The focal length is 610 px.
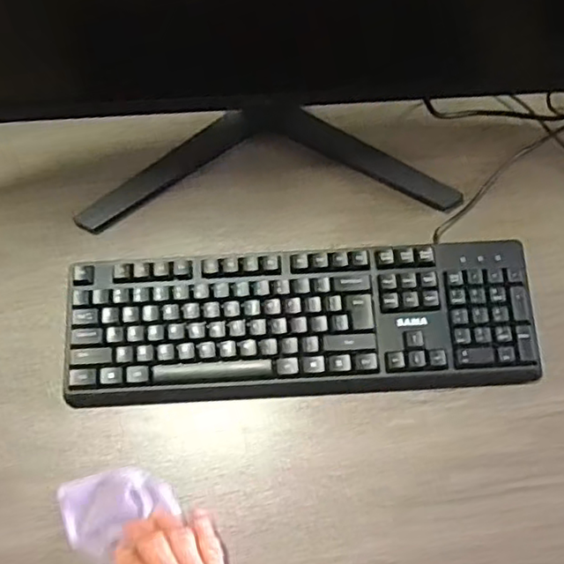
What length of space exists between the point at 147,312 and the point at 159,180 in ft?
0.54

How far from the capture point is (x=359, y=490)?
0.53 metres

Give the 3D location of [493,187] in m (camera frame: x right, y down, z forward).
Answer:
(0.216, -0.096, 0.626)

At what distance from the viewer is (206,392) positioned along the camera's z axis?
55.6cm

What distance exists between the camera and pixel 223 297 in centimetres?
57.2

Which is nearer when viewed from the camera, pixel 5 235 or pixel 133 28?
pixel 5 235

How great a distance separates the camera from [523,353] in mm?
544

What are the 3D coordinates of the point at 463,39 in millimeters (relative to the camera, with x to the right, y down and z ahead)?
(192, -256, 661)

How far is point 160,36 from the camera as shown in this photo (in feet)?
2.39

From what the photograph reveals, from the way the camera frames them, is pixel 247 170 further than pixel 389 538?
Yes

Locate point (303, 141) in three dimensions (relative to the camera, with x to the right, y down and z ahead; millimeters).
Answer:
(24, -153, 680)

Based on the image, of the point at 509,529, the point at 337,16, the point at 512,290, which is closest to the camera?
the point at 509,529

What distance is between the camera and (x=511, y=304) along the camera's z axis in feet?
1.85

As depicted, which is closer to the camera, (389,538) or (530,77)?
(389,538)

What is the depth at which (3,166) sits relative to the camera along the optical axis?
66.0cm

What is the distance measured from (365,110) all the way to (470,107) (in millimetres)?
114

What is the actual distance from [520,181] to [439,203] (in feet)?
0.29

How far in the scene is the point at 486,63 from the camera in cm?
64.6

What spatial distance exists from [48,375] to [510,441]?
1.417ft

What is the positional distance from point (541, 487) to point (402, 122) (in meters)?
0.39

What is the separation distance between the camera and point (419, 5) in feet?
2.23

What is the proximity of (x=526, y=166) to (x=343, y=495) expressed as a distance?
0.38 metres

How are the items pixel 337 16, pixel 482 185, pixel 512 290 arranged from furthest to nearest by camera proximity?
pixel 337 16
pixel 482 185
pixel 512 290
